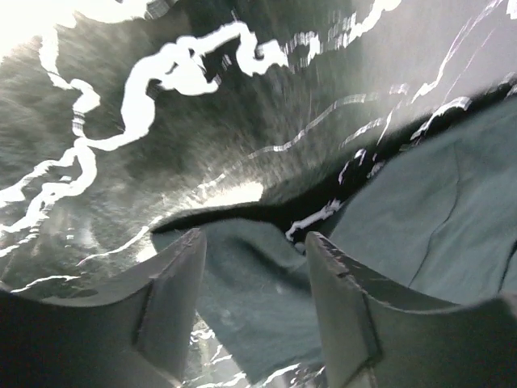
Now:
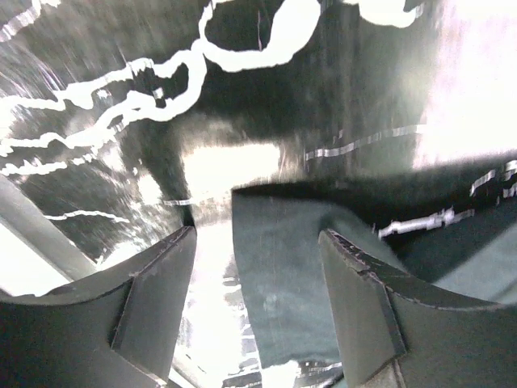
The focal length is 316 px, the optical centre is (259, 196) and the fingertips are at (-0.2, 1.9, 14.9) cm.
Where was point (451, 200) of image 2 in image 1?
[329, 192]
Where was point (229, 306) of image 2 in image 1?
[195, 332]
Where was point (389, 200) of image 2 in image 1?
[277, 205]
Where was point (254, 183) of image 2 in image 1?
[163, 221]
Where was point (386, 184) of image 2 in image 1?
[268, 194]
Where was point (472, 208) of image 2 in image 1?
[352, 194]
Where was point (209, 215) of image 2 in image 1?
[140, 255]
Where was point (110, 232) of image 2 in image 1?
[65, 290]
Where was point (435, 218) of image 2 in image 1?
[325, 210]
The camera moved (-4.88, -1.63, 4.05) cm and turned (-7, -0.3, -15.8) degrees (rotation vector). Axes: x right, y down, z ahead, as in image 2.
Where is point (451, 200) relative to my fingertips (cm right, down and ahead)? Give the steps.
Match in image 1: (329, 192)
Lens distortion: small
Corrected for the turn = (329, 192) rotated by (7, 0.3, 15.8) degrees = (335, 173)
Shift in x = 335 - 451 = -116 px
Pixels from centre = 335 - 259 = 76 px
Depth = (focal length * move right - pixels from centre * move ahead) / shift = (316 * (-4.88) - 76 * 4.05) / (-116) = (-1542.08 - 307.8) / (-116) = -1849.88 / (-116) = 15.9 cm
Right of the camera = (x - centre x) * depth / focal length = (451 - 259) * 15.9 / 316 = 9.7 cm
Down from the camera = (y - centre y) * depth / focal length = (200 - 196) * 15.9 / 316 = 0.2 cm
Offset = (right, down, depth) - fingertips = (9.7, 0.2, 15.9) - (-0.2, 1.9, 14.9) = (9.9, -1.7, 1.0) cm
Between the fingers? no
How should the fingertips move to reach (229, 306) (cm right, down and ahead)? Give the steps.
Match in image 1: (195, 332)
Lens distortion: small
Corrected for the turn = (195, 332) rotated by (7, 0.3, 15.8) degrees = (171, 268)
Shift in x = 171 - 229 = -58 px
Pixels from centre = 171 - 259 = -88 px
Depth = (focal length * move right - pixels from centre * move ahead) / shift = (316 * (-4.88) - (-88) * 4.05) / (-58) = (-1542.08 - (-356.4)) / (-58) = -1185.68 / (-58) = 20.4 cm
Right of the camera = (x - centre x) * depth / focal length = (229 - 259) * 20.4 / 316 = -1.9 cm
Down from the camera = (y - centre y) * depth / focal length = (306 - 196) * 20.4 / 316 = 7.1 cm
Offset = (right, down, depth) - fingertips = (-1.9, 7.1, 20.4) - (-0.2, 1.9, 14.9) = (-1.7, 5.2, 5.5) cm
Between the fingers? no
